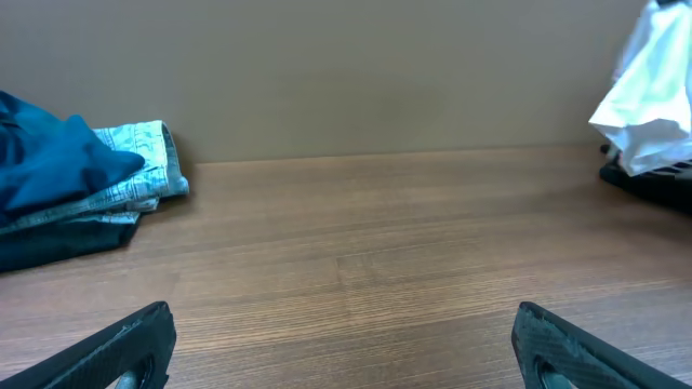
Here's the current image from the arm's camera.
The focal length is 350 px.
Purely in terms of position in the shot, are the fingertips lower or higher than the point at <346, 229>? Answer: Lower.
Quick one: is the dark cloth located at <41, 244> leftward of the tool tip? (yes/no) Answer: Yes.
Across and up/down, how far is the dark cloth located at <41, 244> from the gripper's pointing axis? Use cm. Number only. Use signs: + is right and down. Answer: -31.5, 13.1
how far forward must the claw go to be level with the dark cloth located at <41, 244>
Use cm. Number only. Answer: 22.7
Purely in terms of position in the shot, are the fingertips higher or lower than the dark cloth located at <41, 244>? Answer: Lower.
